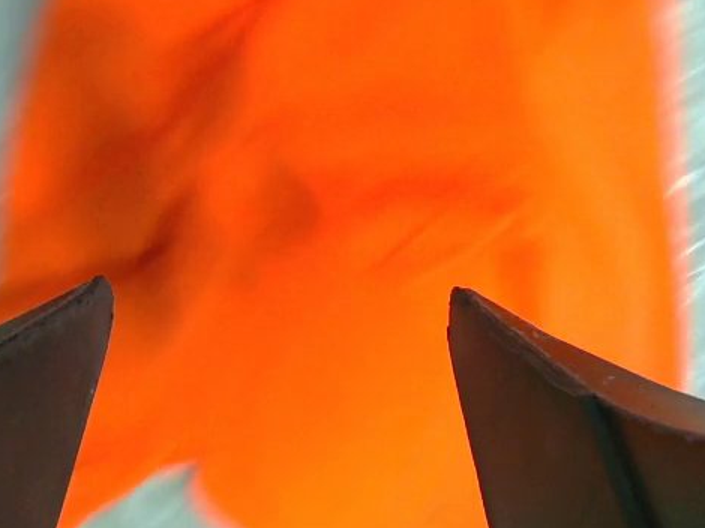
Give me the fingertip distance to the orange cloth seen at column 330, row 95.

Approximately 11.0 centimeters.

